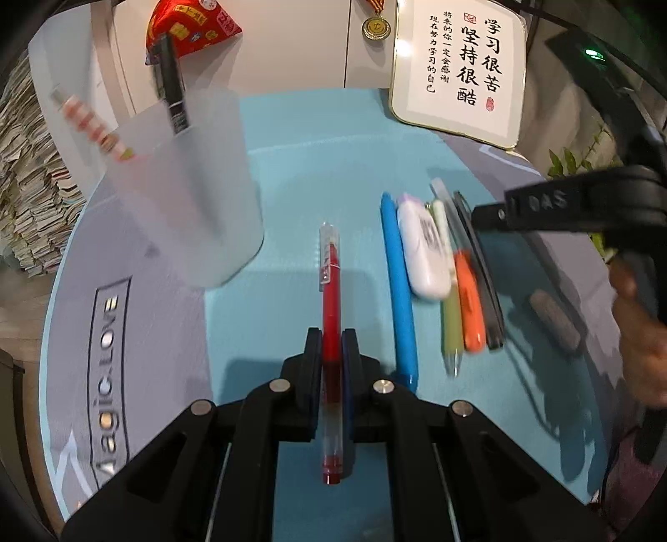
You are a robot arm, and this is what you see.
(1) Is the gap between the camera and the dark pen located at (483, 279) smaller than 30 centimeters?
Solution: yes
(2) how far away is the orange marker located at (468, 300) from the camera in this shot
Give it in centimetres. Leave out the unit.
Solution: 13.1
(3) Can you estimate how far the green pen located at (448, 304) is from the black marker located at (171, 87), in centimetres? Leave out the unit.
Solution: 19.5
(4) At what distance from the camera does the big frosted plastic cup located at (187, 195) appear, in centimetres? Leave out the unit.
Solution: 8.8
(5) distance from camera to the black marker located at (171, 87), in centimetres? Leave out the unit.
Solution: 8.7
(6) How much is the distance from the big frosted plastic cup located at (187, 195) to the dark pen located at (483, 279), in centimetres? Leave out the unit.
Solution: 17.0
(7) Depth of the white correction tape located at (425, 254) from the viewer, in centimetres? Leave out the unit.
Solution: 13.7
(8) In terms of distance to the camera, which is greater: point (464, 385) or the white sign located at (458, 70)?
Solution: white sign located at (458, 70)
